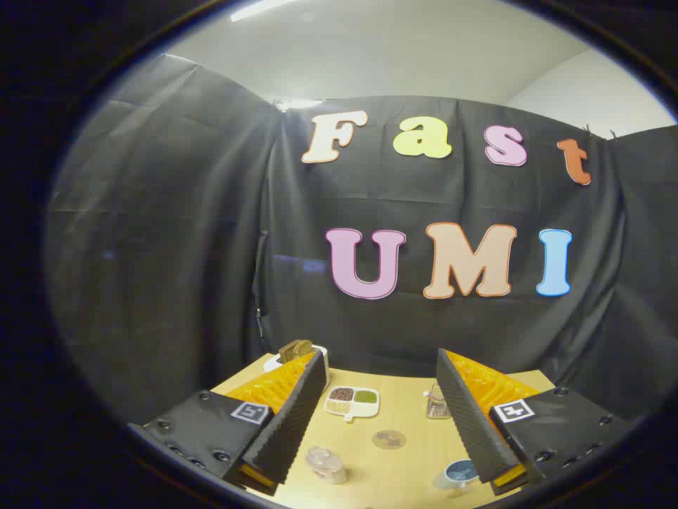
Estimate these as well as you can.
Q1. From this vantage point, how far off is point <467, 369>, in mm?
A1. 97mm

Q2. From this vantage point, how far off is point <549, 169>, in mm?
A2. 604mm

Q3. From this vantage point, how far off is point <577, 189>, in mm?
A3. 559mm

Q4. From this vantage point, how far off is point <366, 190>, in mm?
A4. 841mm

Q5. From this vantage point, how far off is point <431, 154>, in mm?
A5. 758mm

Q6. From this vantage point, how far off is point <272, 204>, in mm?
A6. 943mm

